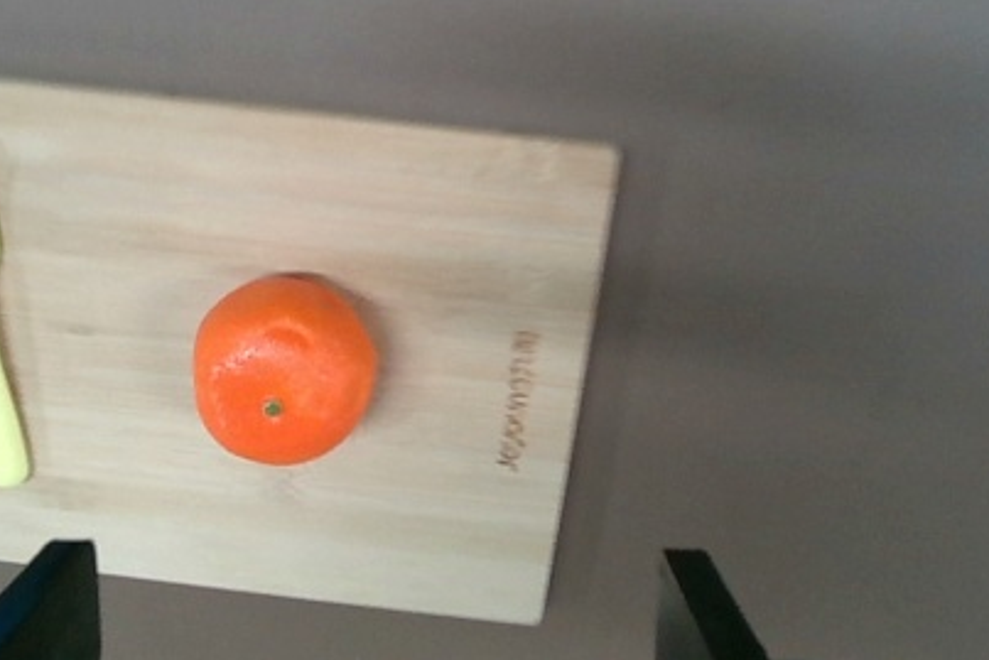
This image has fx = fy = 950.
State the lateral offset of the orange seen at (280, 352) with respect to the gripper tips. (Unit: cm) Use signs: + is right.
-5.0
What's the depth of the orange seen at (280, 352) in this frame (cm)?
36.0
